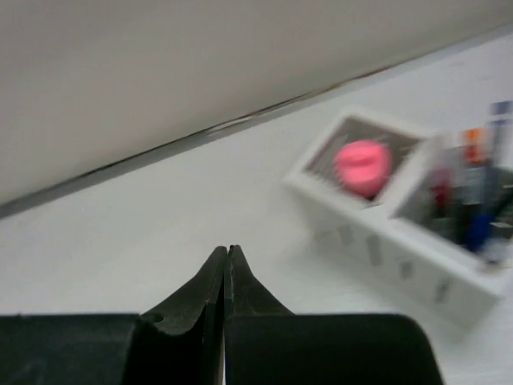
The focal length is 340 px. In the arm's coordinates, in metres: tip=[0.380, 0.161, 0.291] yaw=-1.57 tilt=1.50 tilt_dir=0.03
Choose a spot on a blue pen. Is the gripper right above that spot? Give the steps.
Blue pen: at (480, 231)
Spot straight below the gripper: (345, 362)
Offset right in the picture ≈ 0.131 m
Offset up in the picture ≈ 0.058 m
Picture right, in the arm's axes = (cos(yaw), sin(yaw)) = (cos(-1.57), sin(-1.57)) = (0.001, -1.000)
Picture up, in the arm's axes = (-sin(yaw), cos(yaw)) = (1.000, 0.001)
Move = offset right * picture right + offset up * picture up = 0.131 * (0.001, -1.000) + 0.058 * (1.000, 0.001) = (0.058, -0.131) m
New position = tip + move = (0.380, 0.161) + (0.058, -0.131) = (0.438, 0.030) m
Length of the move = sqrt(0.058^2 + (-0.131)^2) = 0.143 m
Lined up (within 0.02 m)? 0.143 >= 0.02, so no
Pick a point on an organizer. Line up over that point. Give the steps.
Organizer: at (384, 232)
Spot straight below the gripper: (345, 362)
Offset right in the picture ≈ 0.066 m
Offset up in the picture ≈ 0.068 m
Picture right, in the arm's axes = (cos(yaw), sin(yaw)) = (cos(-1.57), sin(-1.57)) = (0.001, -1.000)
Picture up, in the arm's axes = (-sin(yaw), cos(yaw)) = (1.000, 0.001)
Move = offset right * picture right + offset up * picture up = 0.066 * (0.001, -1.000) + 0.068 * (1.000, 0.001) = (0.068, -0.066) m
New position = tip + move = (0.380, 0.161) + (0.068, -0.066) = (0.448, 0.095) m
Length of the move = sqrt(0.068^2 + (-0.066)^2) = 0.095 m
Lined up already (within 0.02 m)? 0.095 >= 0.02, so no
